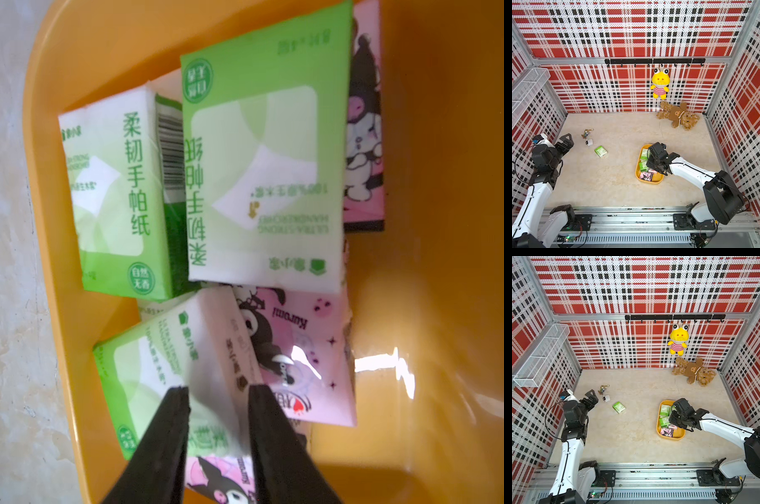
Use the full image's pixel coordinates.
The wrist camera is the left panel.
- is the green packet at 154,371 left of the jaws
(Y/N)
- Y
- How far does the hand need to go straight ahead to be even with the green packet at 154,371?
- 20 mm
